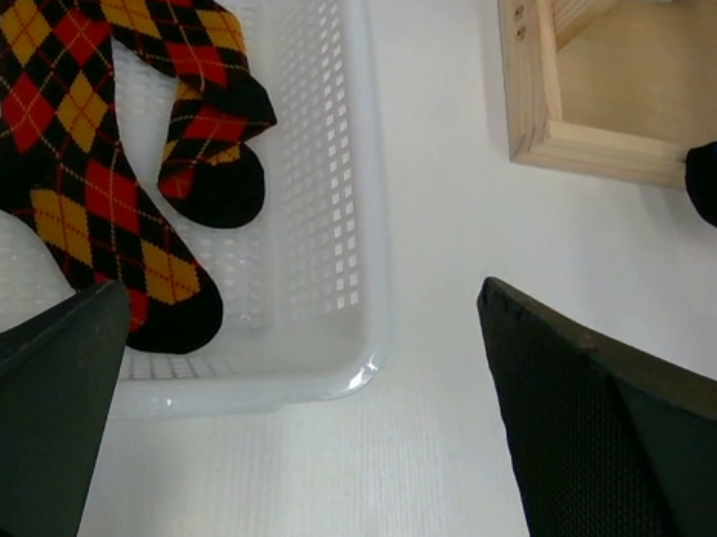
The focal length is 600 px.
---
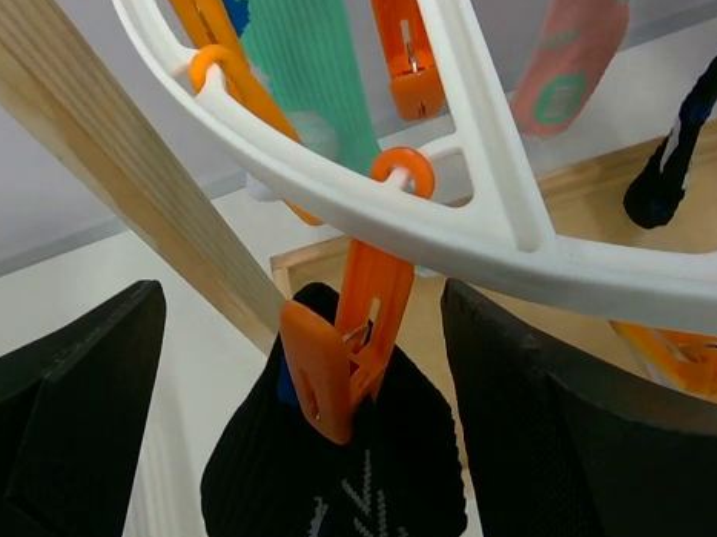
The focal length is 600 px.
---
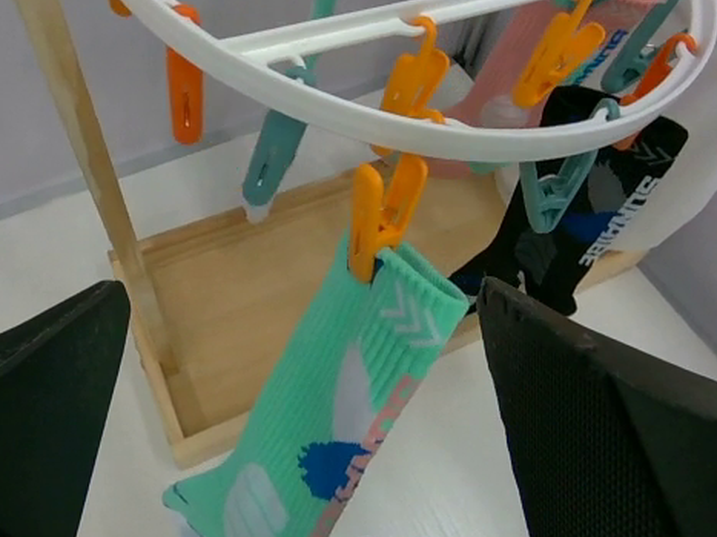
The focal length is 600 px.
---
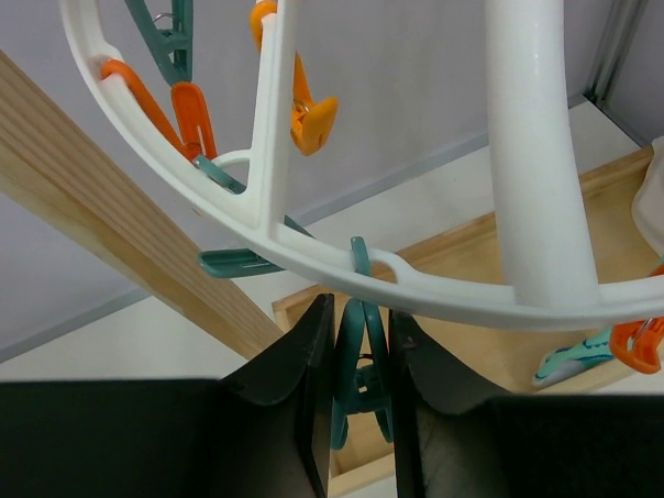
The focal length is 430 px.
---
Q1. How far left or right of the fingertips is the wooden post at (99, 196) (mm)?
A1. 110 mm left, roughly.

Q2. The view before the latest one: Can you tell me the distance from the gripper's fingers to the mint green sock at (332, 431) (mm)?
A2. 136 mm away.

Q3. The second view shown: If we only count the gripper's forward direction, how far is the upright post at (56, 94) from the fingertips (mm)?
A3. Estimated 67 mm.

